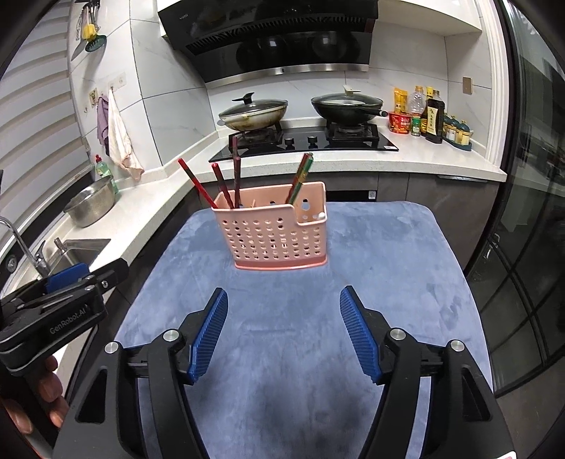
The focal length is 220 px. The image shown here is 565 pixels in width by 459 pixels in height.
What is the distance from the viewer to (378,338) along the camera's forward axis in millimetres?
76

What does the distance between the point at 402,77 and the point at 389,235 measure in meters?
1.055

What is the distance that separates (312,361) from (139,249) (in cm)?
50.1

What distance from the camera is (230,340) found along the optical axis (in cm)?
31.9

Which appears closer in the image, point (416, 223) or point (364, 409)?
point (364, 409)

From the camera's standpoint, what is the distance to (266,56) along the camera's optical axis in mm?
808

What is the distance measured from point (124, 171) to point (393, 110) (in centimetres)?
143.6

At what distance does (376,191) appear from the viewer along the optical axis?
2.413 ft

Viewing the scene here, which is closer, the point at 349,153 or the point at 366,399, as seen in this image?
the point at 366,399

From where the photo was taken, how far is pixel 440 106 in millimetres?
671

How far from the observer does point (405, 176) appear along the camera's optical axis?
0.676 metres

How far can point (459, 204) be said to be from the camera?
2.279 ft

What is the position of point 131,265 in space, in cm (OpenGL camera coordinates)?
(-40.2, -7.3, -47.2)

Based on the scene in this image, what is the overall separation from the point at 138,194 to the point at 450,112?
5.640ft

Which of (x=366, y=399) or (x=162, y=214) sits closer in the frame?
(x=366, y=399)

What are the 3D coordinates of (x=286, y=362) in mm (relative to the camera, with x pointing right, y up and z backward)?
(3, -181, -282)

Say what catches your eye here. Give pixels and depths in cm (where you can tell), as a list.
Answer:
- blue cloth (289, 317): 34.0 cm
- glossy black range hood (282, 46)
- dark glass door (522, 212)

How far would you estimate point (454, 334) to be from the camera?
0.817 ft
